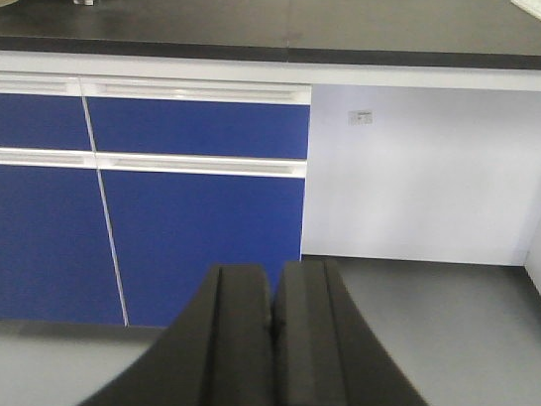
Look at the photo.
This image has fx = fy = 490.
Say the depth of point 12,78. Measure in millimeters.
Approx. 816 mm.
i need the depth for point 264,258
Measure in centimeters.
Approx. 100 cm.
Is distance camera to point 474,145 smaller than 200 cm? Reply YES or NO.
YES.
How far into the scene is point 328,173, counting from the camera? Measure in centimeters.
Approx. 127 cm.
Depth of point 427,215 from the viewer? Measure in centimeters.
Approx. 132 cm.
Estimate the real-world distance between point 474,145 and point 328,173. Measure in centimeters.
Approx. 36 cm.
